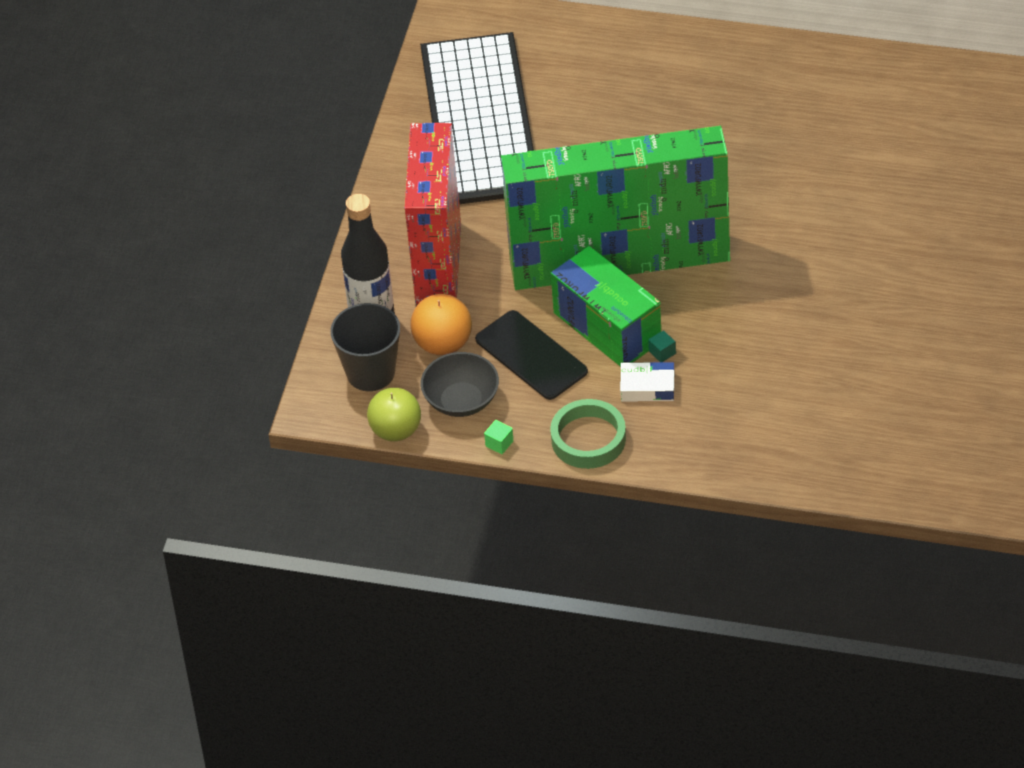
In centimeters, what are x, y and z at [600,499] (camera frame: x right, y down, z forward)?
(13.0, 17.0, 607.1)

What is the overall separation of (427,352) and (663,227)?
1.137 ft

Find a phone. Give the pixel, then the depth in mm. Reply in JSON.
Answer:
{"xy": [531, 354], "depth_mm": 5318}

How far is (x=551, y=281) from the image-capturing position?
5.32 metres

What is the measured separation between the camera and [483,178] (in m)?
5.51

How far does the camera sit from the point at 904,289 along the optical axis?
5365mm

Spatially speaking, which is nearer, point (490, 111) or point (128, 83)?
point (490, 111)

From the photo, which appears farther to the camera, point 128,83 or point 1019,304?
point 128,83

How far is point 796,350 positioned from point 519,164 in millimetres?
431

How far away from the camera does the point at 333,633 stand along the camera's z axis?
493.4 cm

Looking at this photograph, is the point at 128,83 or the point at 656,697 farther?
the point at 128,83

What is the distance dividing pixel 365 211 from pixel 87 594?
1.06 meters

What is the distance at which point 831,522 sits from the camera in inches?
202.55

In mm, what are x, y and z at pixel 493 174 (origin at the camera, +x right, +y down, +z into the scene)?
(-25, -280, 5517)

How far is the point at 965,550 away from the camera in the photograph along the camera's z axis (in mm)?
5971

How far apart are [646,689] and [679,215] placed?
741mm

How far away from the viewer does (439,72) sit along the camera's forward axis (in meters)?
5.65

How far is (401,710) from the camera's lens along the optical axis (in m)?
5.03
